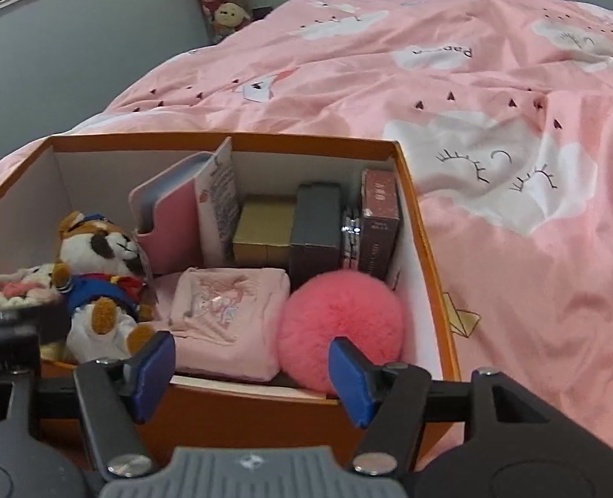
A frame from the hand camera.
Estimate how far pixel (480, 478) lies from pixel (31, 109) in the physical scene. 166 centimetres
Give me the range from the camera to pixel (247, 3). 204 centimetres
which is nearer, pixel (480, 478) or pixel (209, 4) Pixel (480, 478)
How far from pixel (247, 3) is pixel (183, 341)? 230 centimetres
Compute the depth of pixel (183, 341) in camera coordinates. 25 centimetres
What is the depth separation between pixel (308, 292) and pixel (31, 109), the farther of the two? 98 centimetres
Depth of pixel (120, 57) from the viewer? 159 centimetres
